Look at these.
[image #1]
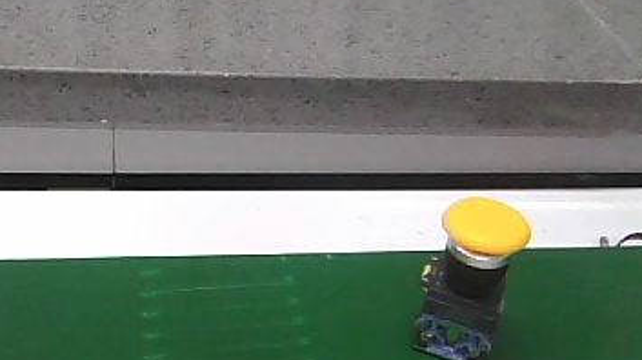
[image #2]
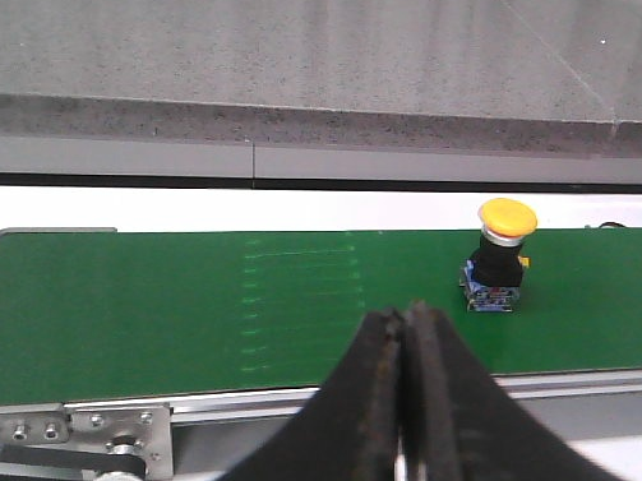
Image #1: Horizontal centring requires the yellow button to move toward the left.
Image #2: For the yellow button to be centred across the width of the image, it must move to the left.
